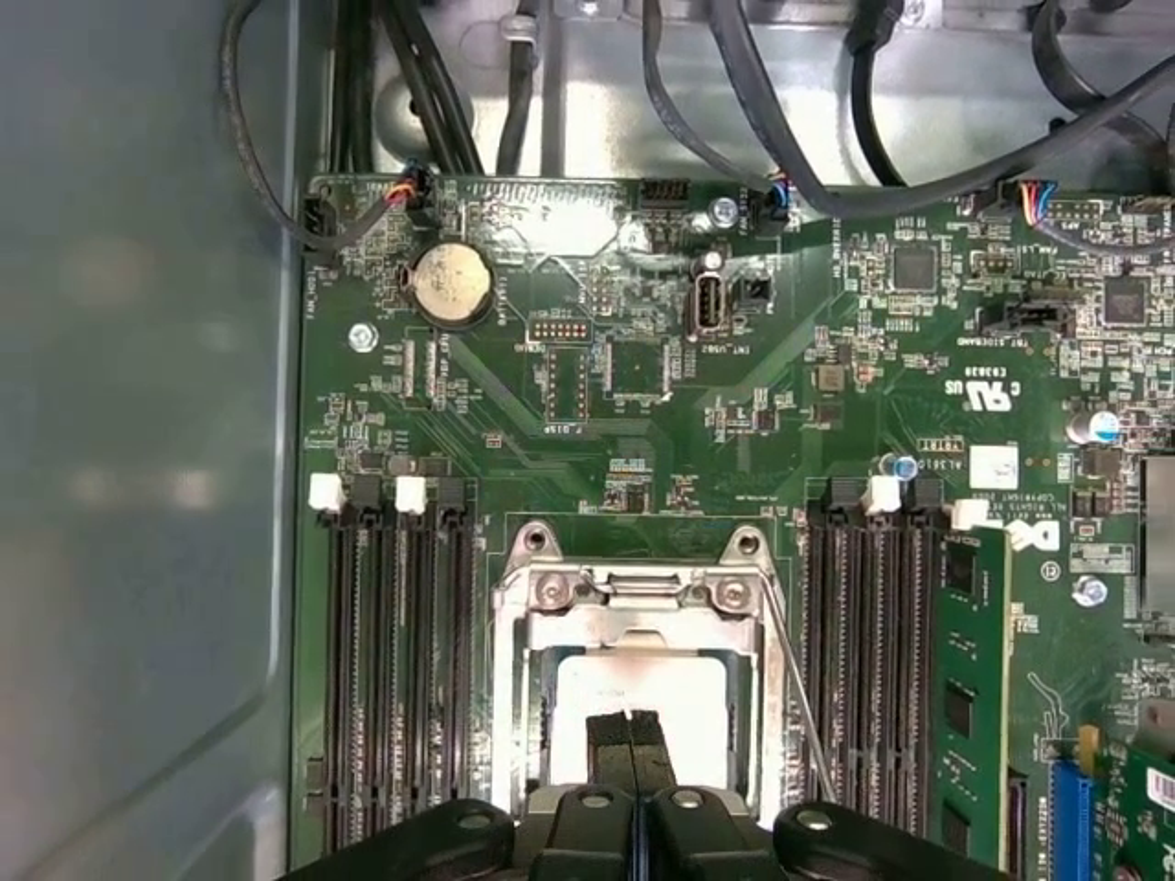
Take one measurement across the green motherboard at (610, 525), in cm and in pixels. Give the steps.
Actual span ≈ 22.7 cm
Edges: (298, 519), (1159, 536)
Span in pixels = √((1159 - 298)² + (536 - 519)²) = 861 px
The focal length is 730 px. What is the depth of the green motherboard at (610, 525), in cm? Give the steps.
Depth = focal length × actual span / span in pixels = 730 × 22.7 / 861 = 19.2 cm
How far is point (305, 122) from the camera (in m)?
0.19
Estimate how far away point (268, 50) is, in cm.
17.2
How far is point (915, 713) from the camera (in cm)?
18.8
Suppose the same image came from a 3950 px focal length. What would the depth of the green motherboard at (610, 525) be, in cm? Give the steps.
Depth = focal length × actual span / span in pixels = 3950 × 22.7 / 861 = 104.1 cm
